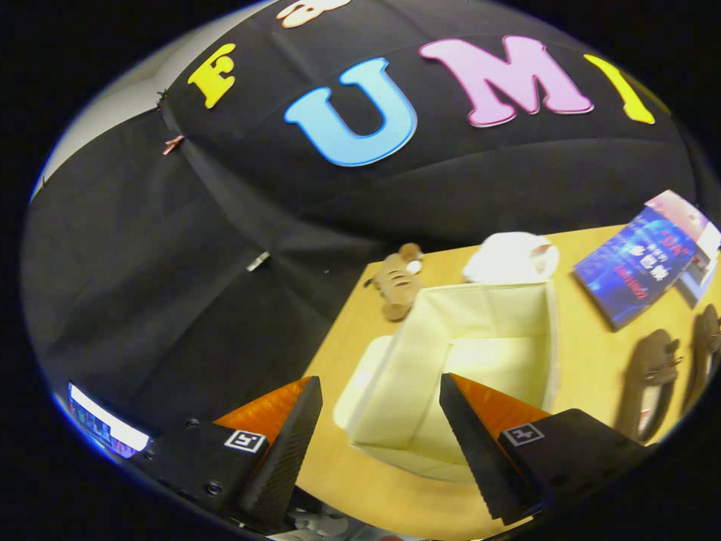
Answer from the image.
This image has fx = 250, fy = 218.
the surface at x=369, y=336 z distance from camera	0.616 m
the surface at x=496, y=138/the surface at x=422, y=355 closer to camera	the surface at x=422, y=355
the box at x=480, y=330 depth	0.375 m
